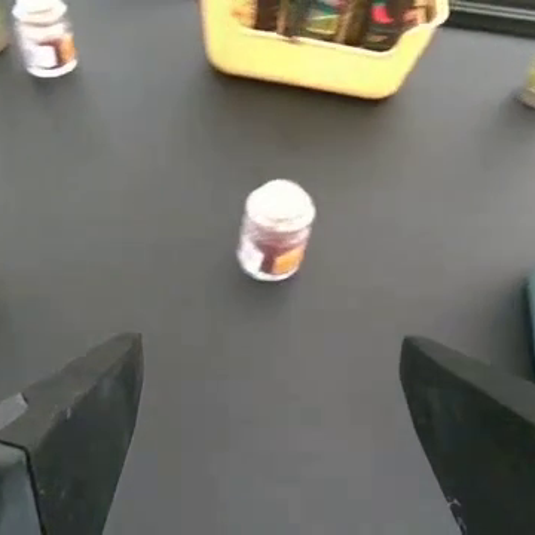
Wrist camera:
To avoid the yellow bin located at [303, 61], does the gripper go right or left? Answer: Left.
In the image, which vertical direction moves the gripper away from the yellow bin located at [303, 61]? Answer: Down.
